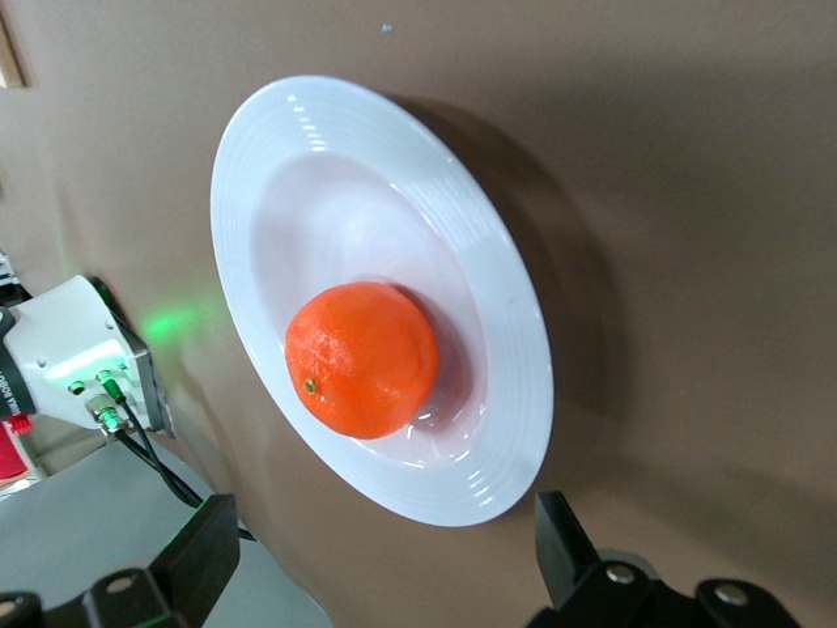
Query: Between the orange near (x=362, y=357) and the pale plate near (x=512, y=339), what's the distance in centimeters? Answer in JSON.
Result: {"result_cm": 6.9}
Query: How about the orange near (x=362, y=357), does it exceed 3 cm across? Answer in JSON.
Result: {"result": true}
Query: distance from camera to the pale plate near (x=512, y=339) in centimeters? Answer in JSON.
Result: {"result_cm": 18.0}
Query: Depth to the orange near (x=362, y=357), please. (Unit: centimeters) Answer in JSON.
Result: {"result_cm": 21.7}
